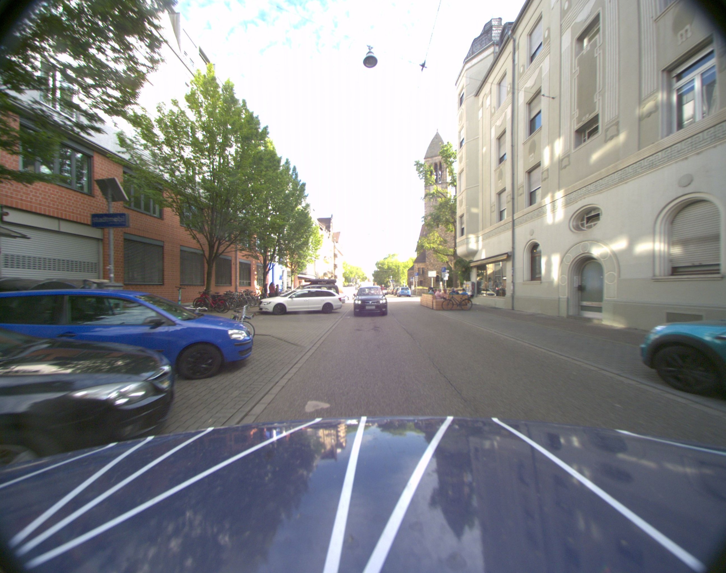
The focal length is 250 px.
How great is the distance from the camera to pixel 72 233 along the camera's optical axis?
1022cm

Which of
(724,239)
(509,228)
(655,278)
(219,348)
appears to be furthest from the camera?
(509,228)

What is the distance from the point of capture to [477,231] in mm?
19009

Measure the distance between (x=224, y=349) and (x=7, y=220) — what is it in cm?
1072

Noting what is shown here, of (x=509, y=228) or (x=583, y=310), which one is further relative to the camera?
(x=509, y=228)

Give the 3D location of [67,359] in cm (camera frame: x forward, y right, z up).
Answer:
(288, -336, -79)

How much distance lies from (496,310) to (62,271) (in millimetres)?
20568

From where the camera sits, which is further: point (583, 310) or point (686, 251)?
point (583, 310)

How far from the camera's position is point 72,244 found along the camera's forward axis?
33.8 feet

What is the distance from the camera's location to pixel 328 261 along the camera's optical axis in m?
66.1

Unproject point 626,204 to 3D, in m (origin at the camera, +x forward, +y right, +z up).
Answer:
(8.08, 8.31, 2.67)

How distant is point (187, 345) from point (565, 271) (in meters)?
13.1

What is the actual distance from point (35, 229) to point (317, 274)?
48886mm

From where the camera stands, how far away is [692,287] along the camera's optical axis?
6.42 meters

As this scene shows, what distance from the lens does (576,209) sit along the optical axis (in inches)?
397

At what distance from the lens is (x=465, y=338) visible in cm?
799

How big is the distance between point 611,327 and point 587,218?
4273 mm

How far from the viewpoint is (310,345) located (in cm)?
751

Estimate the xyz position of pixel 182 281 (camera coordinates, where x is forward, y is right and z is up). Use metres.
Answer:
(16.21, -11.57, 0.50)

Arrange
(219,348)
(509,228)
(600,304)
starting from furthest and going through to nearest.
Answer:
(509,228) → (600,304) → (219,348)

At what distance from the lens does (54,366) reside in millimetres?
2465

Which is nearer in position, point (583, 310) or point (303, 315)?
point (583, 310)

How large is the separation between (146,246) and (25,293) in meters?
8.76
